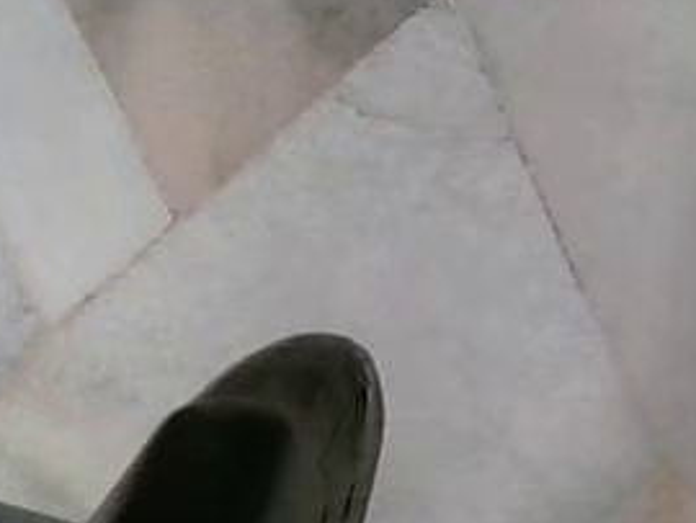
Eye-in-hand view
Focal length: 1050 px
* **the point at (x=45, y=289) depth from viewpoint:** 73.3 cm
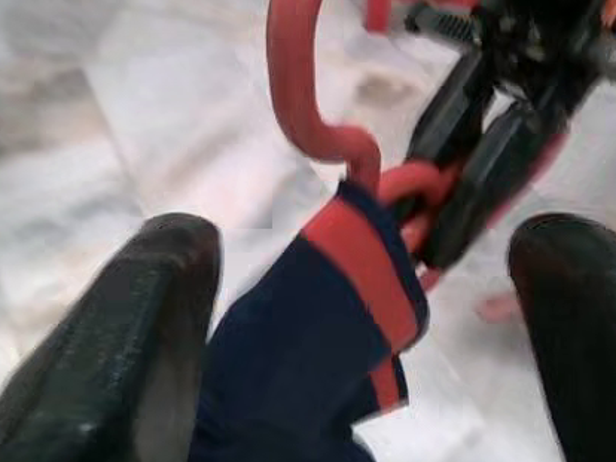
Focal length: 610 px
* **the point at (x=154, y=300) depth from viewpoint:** 6.8 cm
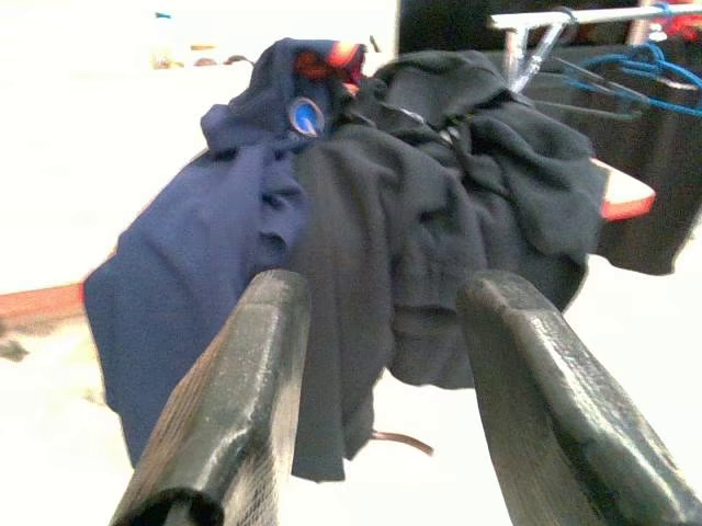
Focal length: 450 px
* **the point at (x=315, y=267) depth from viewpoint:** 31.6 cm
